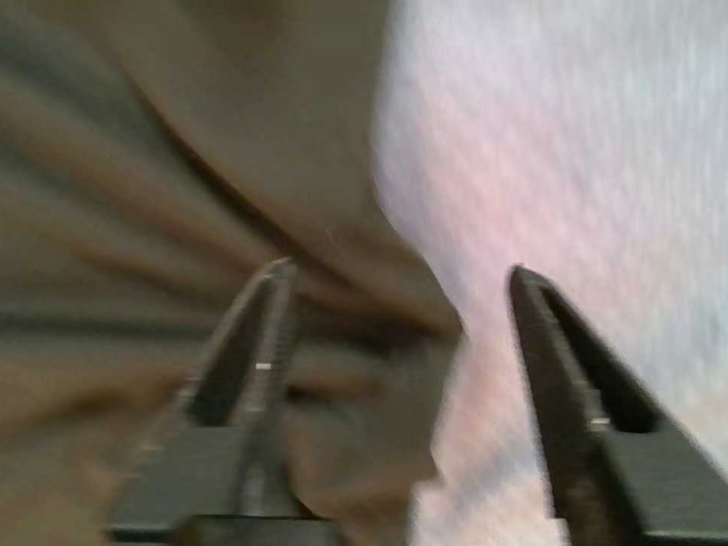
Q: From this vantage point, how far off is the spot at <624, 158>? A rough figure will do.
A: 0.15 meters
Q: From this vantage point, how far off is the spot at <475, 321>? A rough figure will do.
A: 0.16 meters
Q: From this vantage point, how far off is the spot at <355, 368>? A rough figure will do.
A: 0.13 meters
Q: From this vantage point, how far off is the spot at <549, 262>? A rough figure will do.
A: 0.16 meters
